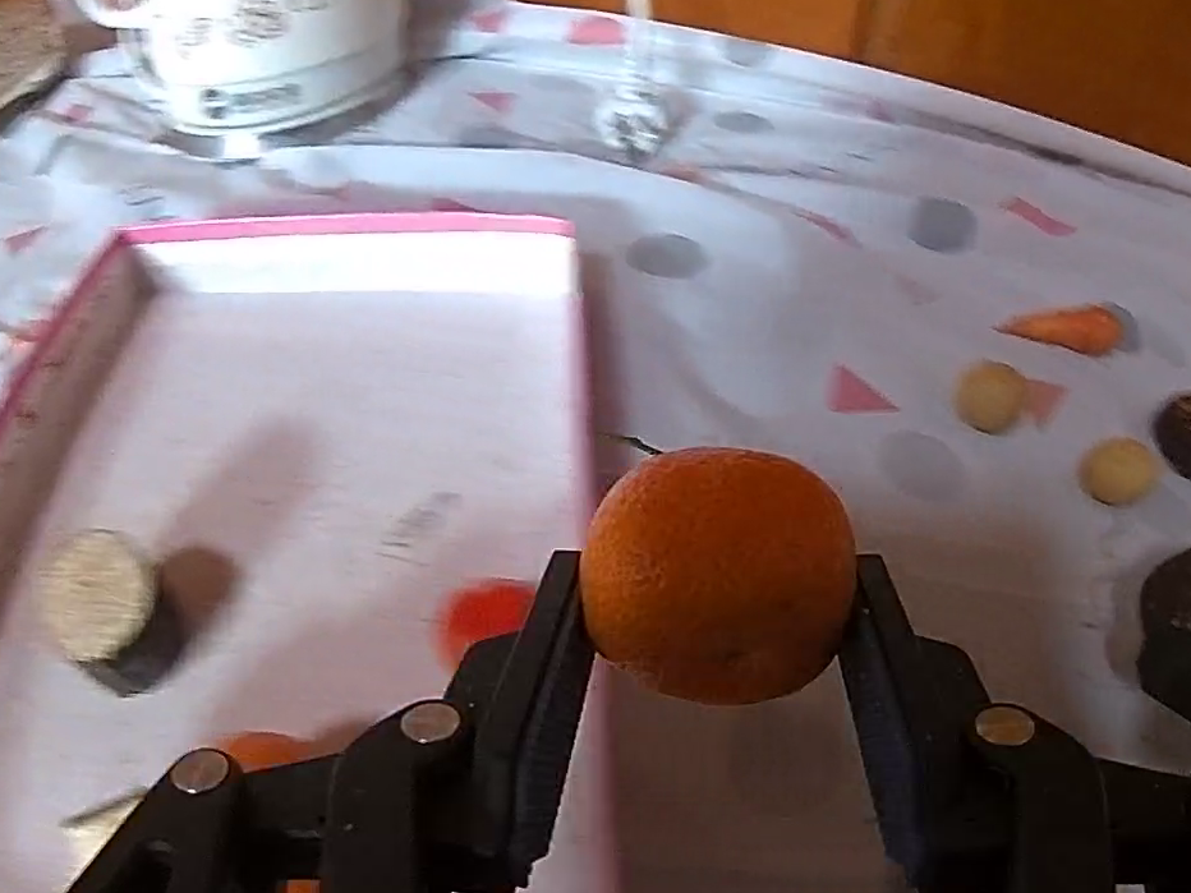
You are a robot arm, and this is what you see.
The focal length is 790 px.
<question>Tell me if the orange seen at (716, 572) would slide into a 2 cm opening without touching the sides. Reply YES or NO.</question>
<answer>NO</answer>
<question>What's the camera's distance to the orange seen at (716, 572) (cm)?</question>
<answer>9.7 cm</answer>
<question>What's the as-the-crow-flies distance from the orange seen at (716, 572) to the white kettle seen at (268, 14) (cm)?</question>
<answer>35.0 cm</answer>
<question>Please tell me the depth of the pink-rimmed shallow tray seen at (339, 429) as seen from the camera. [cm]</question>
<answer>22.0 cm</answer>
